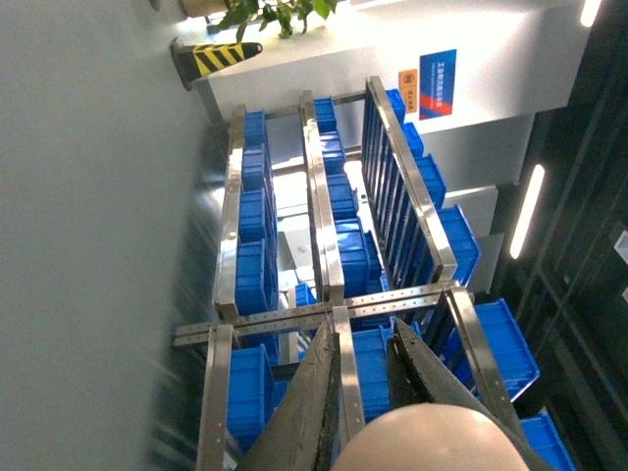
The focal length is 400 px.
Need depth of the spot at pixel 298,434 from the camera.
Maybe 6.3cm.
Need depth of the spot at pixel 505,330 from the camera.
Maybe 172.6cm.
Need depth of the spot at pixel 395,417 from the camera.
Maybe 8.2cm.
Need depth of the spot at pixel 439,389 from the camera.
Maybe 7.3cm.
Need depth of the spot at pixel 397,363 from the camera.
Maybe 8.9cm.
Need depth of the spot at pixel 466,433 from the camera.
Maybe 6.2cm.
